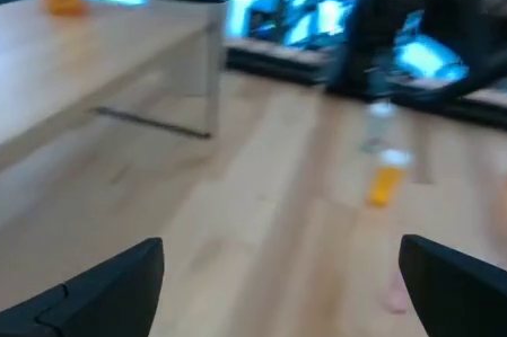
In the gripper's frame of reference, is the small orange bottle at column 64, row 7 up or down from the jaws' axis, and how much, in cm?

10.2 cm up

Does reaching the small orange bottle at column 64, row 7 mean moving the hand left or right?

Left

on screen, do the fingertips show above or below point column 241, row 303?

Above

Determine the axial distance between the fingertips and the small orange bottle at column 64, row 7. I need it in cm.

Approx. 29.2 cm

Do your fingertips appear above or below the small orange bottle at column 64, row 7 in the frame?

Below

